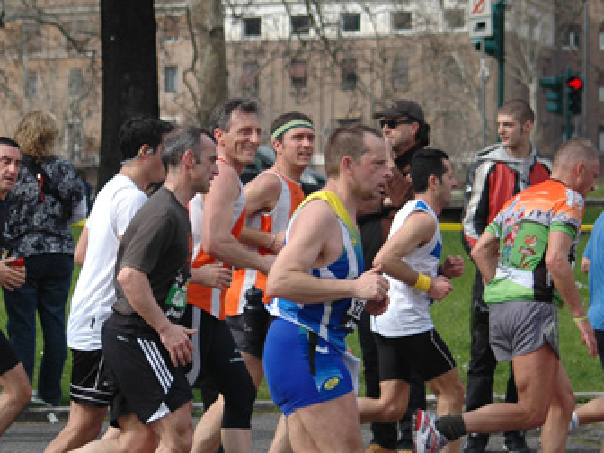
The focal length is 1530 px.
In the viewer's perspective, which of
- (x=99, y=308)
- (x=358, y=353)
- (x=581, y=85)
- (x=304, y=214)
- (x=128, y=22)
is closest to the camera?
(x=304, y=214)

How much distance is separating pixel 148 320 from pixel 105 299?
0.90 m

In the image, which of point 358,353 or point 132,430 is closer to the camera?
point 132,430

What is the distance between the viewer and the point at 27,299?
1085cm

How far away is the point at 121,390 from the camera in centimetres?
707

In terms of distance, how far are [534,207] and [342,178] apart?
217 cm

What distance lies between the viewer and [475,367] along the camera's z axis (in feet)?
33.3

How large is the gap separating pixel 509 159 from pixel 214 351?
2.91 metres

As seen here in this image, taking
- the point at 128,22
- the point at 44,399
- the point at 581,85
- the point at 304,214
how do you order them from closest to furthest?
the point at 304,214 → the point at 44,399 → the point at 128,22 → the point at 581,85

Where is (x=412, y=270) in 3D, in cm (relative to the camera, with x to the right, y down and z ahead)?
(56, 22, 776)

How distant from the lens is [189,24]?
31.2 meters

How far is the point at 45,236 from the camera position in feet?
35.7

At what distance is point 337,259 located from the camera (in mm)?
6361

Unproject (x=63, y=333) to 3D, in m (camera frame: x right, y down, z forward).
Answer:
(-1.75, 0.78, 11.20)

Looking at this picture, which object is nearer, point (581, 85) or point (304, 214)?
point (304, 214)

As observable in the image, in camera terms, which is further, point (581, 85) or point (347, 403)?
point (581, 85)

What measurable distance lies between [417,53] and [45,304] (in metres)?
61.4

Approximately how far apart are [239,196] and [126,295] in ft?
5.05

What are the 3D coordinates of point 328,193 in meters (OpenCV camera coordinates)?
(0.11, -0.14, 6.43)

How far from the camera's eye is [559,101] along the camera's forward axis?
29.9 meters

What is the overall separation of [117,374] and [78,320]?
75 centimetres

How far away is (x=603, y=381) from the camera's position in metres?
12.7

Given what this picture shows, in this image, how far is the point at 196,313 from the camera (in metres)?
7.78
